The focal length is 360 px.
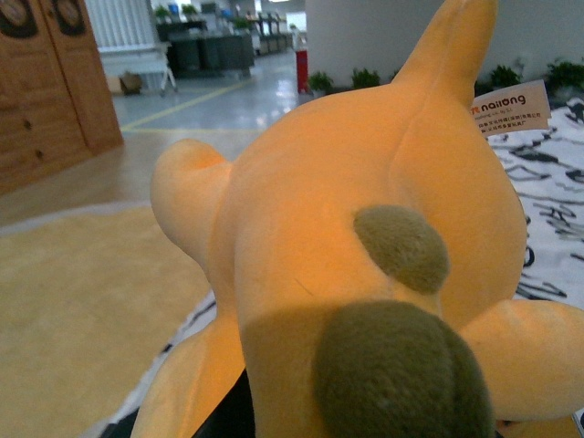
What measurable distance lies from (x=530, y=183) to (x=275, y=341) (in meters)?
0.684

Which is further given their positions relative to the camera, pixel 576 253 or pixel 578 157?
pixel 578 157

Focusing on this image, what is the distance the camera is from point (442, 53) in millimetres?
144

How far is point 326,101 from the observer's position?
0.137m

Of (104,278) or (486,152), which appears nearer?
(486,152)

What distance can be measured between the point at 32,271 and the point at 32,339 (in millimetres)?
461

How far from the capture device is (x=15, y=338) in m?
1.105

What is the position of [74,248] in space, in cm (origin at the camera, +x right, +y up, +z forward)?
(-96.1, -11.3, 159.2)

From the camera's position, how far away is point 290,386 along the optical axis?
0.234 feet

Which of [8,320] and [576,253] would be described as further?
[8,320]

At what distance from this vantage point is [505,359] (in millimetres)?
102

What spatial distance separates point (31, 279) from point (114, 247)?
31.8 cm

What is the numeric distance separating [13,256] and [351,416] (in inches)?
76.30

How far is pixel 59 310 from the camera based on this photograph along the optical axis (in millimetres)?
1212

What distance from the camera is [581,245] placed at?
1.444 feet

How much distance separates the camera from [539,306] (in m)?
0.113

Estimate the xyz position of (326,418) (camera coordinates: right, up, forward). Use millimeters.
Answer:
(6, -35, 65)
